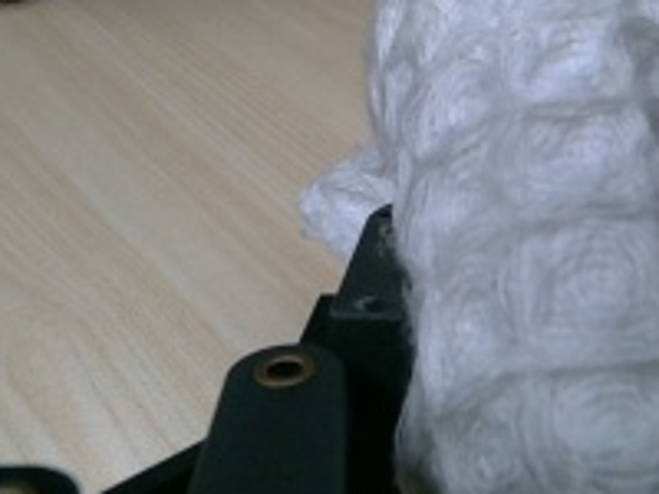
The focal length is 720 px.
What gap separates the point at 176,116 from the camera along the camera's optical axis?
0.22 metres

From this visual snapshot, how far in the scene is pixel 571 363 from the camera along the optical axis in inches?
2.40

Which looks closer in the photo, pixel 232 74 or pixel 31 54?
pixel 232 74

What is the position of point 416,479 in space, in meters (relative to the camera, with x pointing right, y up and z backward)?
(0.009, -0.023, -0.072)

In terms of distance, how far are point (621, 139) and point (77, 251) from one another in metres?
0.16

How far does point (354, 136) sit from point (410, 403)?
131mm

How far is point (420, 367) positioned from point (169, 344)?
0.12m

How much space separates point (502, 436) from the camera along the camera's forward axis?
6.3cm

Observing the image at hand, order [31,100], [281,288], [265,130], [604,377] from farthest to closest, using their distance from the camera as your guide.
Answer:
[31,100] → [265,130] → [281,288] → [604,377]

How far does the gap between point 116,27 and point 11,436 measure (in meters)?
0.14

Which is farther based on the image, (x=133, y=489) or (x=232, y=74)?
(x=232, y=74)

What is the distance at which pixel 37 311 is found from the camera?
0.633 ft

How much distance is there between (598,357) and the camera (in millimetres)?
60

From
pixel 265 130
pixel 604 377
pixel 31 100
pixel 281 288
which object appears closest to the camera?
pixel 604 377

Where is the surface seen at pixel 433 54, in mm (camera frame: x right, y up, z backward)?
(12, 22, -82)

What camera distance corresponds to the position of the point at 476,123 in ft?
0.25

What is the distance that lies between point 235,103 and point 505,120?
15.2cm

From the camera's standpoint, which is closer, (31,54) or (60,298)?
(60,298)

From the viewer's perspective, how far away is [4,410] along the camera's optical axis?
180 mm

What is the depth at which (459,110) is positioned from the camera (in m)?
0.08

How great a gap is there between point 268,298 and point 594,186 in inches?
4.70

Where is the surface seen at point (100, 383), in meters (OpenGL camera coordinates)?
(-0.050, -0.031, -0.177)

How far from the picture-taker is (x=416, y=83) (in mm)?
84
